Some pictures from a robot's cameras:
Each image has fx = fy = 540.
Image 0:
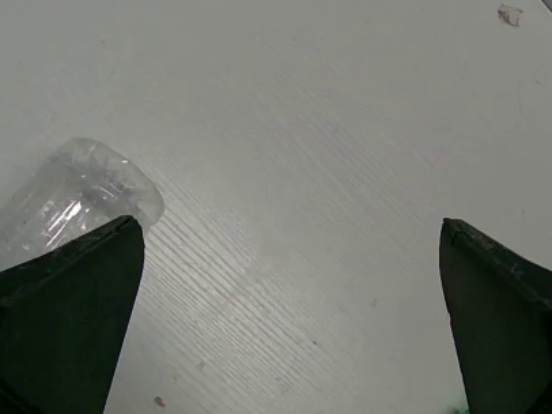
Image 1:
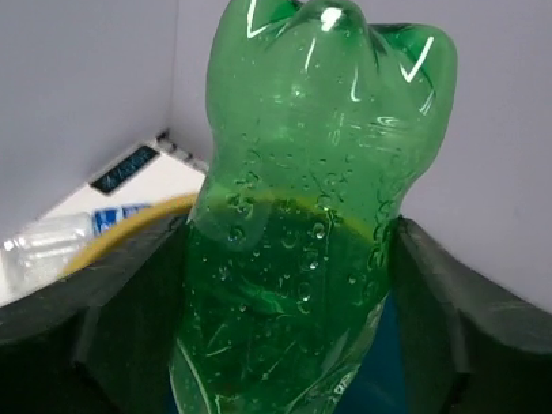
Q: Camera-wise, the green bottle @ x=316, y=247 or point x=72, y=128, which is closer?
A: The green bottle @ x=316, y=247 is closer to the camera.
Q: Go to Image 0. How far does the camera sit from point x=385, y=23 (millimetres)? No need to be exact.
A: About 422 millimetres from the camera.
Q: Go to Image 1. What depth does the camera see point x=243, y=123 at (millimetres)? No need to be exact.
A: Close to 128 millimetres.
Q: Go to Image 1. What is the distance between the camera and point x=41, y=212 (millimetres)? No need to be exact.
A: About 663 millimetres.
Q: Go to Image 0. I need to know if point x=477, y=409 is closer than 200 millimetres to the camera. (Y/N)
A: Y
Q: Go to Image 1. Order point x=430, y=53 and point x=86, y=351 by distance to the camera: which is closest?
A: Point x=86, y=351 sits closer.
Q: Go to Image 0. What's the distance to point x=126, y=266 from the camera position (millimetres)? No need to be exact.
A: Looks like 140 millimetres.
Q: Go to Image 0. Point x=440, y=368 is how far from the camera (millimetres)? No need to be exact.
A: The camera is 381 millimetres from point x=440, y=368.
